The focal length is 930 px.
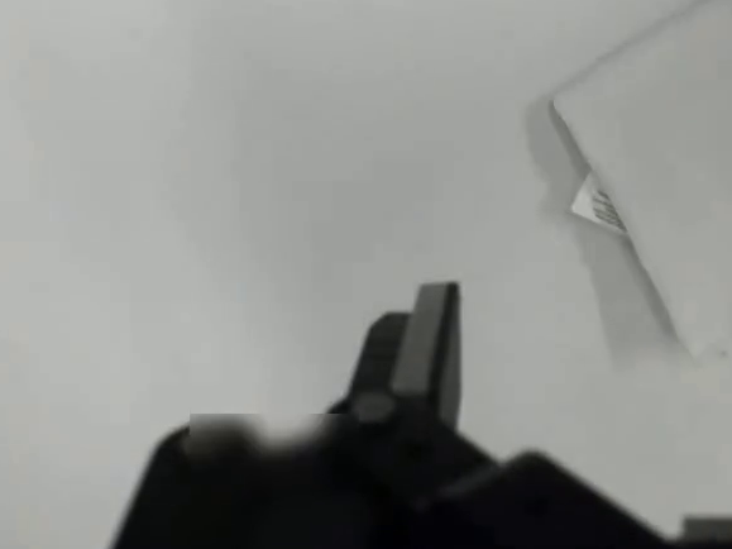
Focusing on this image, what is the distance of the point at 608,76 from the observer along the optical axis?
1.473 ft

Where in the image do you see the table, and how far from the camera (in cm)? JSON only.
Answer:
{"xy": [105, 135], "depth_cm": 51.3}

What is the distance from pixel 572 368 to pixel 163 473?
43.8cm

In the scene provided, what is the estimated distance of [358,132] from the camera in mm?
487

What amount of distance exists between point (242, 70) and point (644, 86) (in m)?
0.20

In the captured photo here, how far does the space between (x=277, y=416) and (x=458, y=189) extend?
0.586 ft

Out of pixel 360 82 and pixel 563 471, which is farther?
pixel 360 82

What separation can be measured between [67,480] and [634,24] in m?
0.43

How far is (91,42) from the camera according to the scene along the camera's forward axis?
0.49 meters

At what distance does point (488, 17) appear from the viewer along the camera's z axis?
0.45 m

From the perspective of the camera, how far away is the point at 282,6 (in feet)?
1.54

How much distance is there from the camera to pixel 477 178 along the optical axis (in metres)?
0.48

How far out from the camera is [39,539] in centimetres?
63.6

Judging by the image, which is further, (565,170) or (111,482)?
(111,482)

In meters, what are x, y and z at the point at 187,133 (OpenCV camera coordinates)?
(-0.090, -0.074, 0.504)

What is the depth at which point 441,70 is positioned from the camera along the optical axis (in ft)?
1.53

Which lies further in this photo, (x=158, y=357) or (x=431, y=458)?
(x=158, y=357)

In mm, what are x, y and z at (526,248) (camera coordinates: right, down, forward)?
(86, -14, 495)
